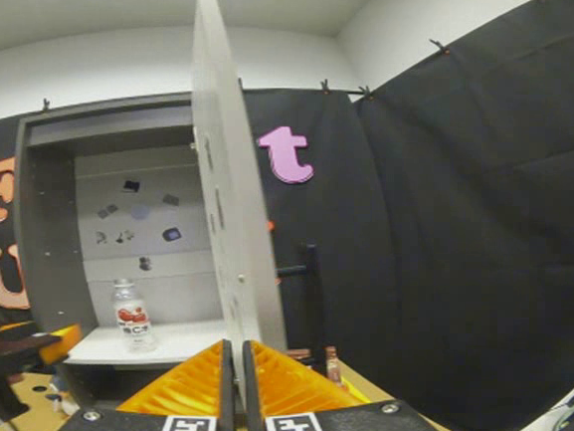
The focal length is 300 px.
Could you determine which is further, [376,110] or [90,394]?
[376,110]

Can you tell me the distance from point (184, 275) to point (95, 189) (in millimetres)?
409

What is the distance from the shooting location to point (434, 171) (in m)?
1.140

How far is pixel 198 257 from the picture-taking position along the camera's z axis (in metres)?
0.873

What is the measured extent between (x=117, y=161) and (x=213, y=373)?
2.896 feet

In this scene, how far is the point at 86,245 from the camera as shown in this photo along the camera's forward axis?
0.752 metres

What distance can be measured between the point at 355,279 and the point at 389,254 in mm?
218

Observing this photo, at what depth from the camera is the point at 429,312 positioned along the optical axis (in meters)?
1.133

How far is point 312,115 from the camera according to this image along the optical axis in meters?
1.270

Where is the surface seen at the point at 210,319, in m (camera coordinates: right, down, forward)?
(-0.228, 0.363, 0.861)

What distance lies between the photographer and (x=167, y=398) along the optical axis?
0.080 metres

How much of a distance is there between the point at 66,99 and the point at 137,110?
2.672ft

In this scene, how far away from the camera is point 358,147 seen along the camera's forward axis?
1.324m

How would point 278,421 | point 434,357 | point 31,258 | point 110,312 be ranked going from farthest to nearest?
point 434,357 > point 110,312 > point 31,258 > point 278,421

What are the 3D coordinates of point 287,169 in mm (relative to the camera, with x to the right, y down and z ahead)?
(4, -205, 1185)

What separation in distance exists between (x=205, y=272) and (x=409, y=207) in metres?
0.906

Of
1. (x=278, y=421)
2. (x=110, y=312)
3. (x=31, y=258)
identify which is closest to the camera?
(x=278, y=421)

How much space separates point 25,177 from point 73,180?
12.19 inches

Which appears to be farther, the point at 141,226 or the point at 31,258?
the point at 141,226

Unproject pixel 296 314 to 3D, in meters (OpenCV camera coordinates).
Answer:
(0.049, 0.424, 1.106)

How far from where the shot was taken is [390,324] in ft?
4.082

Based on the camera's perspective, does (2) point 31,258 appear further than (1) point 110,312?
No

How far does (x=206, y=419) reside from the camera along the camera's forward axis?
0.066m
